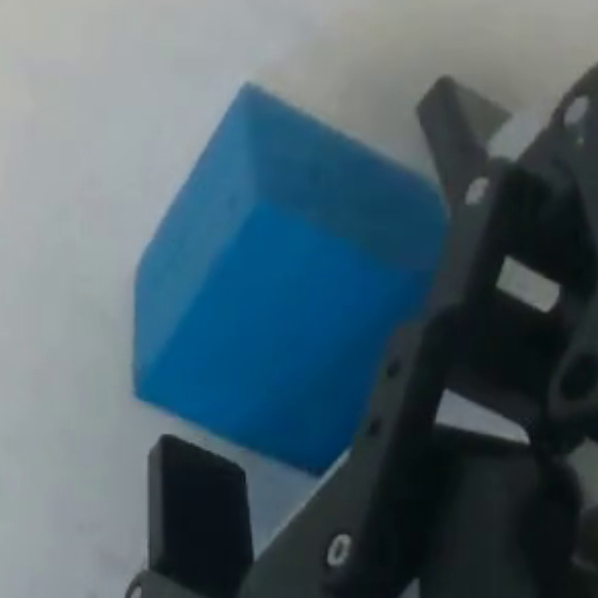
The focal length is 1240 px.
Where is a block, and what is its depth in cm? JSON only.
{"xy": [293, 250], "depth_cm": 22.2}
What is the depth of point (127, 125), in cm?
26.2
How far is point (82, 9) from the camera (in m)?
0.247
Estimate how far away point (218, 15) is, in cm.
24.7
